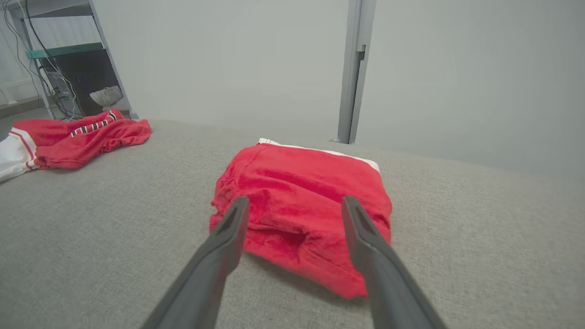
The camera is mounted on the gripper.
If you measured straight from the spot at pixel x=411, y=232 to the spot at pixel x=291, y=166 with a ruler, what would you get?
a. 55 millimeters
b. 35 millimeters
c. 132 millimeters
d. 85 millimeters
c

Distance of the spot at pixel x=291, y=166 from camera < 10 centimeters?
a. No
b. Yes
a

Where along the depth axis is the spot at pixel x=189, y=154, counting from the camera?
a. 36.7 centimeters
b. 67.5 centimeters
a

